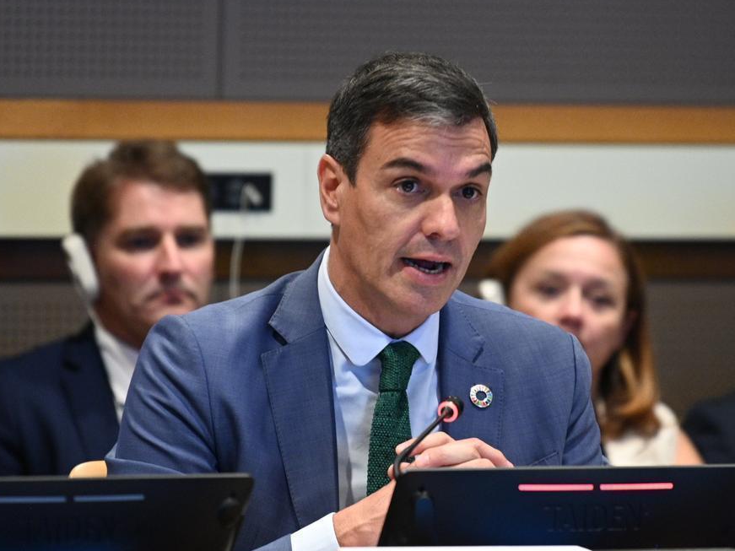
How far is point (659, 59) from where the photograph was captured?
7422 mm

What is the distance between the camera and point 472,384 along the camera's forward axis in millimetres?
4085

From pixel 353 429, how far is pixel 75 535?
117 cm

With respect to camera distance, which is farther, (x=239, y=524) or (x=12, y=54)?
(x=12, y=54)

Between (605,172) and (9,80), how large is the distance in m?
1.78

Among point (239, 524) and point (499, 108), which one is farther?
point (499, 108)

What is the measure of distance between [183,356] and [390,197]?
16.3 inches

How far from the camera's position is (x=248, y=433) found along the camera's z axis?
3.86 meters

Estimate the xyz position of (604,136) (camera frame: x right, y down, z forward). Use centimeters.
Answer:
(70, -41, 737)

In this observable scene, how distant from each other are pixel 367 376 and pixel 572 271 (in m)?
2.59

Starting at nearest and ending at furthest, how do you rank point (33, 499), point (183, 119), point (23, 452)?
point (33, 499), point (23, 452), point (183, 119)

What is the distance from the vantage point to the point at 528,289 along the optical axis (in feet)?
21.7

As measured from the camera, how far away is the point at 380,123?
12.6ft

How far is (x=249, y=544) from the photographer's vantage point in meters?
3.80

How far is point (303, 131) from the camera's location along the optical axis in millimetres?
7147

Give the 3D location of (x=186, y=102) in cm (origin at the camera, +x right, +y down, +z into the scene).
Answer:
(-52, -49, 712)

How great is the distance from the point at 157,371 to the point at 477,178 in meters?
0.59

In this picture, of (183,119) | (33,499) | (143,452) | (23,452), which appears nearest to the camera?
(33,499)

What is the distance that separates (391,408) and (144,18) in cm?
342

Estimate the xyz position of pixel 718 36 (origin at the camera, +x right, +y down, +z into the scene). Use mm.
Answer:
(1053, -716, 7467)

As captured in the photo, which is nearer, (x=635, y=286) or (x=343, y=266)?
(x=343, y=266)

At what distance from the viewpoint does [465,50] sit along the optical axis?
7283 millimetres

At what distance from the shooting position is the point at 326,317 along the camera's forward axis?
4110mm
